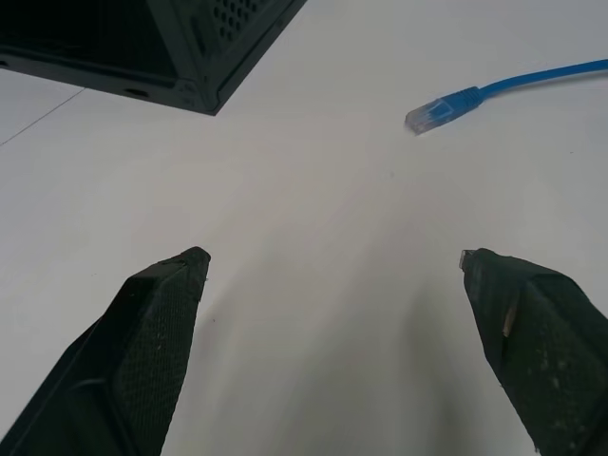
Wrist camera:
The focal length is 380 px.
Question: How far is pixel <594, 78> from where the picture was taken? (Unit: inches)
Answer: 7.8

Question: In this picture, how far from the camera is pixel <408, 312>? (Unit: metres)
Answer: 0.138

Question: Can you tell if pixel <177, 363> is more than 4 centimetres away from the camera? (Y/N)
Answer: Y

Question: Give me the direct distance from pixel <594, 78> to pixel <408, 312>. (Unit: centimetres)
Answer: 17.3

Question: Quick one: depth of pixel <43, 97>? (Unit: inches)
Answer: 10.0

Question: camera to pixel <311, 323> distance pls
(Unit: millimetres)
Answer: 141

